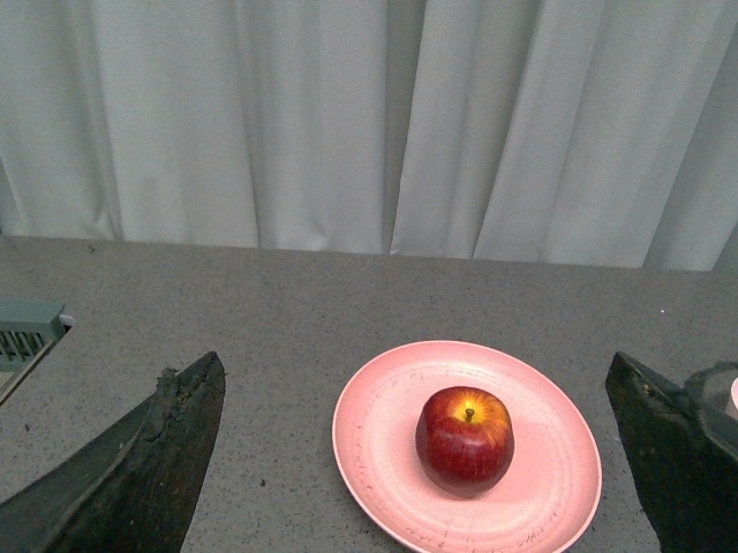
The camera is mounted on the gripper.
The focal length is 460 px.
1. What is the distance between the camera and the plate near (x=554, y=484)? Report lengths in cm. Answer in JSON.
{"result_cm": 38.4}
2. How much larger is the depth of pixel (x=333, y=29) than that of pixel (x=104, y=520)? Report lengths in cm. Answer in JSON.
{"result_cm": 47.7}
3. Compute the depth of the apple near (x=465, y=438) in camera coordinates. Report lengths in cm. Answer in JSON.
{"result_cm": 33.7}
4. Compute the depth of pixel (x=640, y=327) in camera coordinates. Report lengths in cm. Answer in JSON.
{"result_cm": 59.3}
